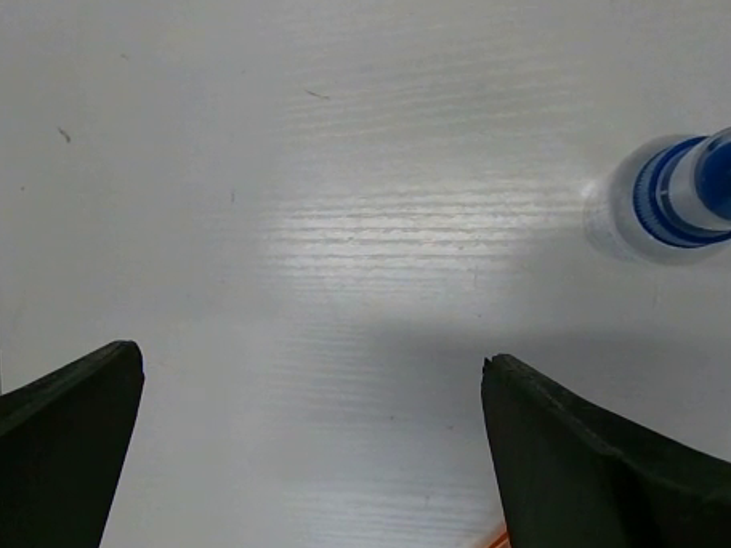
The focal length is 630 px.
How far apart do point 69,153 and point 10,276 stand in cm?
7.0

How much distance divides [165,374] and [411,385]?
0.369ft

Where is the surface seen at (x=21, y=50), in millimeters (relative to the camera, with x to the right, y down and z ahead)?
(-166, -108, 296)

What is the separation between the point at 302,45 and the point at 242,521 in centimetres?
20.6

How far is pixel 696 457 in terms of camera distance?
0.283 feet

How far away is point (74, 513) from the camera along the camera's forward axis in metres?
0.11

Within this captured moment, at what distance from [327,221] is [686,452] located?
0.615 feet

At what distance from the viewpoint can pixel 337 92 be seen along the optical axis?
0.26m

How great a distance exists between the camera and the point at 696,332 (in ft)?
0.74

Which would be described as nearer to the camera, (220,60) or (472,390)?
(472,390)

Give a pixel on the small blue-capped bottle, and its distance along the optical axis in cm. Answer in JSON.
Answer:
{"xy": [699, 193], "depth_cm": 10.9}

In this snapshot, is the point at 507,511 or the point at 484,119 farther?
the point at 484,119

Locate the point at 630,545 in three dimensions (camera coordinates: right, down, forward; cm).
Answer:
(3.1, 3.2, 7.5)

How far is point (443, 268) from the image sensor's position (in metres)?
0.25

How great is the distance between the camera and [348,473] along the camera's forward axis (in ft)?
0.85

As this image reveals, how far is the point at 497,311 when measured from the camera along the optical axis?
243mm

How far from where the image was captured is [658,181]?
0.434 feet

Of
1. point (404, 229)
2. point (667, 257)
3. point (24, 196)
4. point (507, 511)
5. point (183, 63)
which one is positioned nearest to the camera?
point (507, 511)
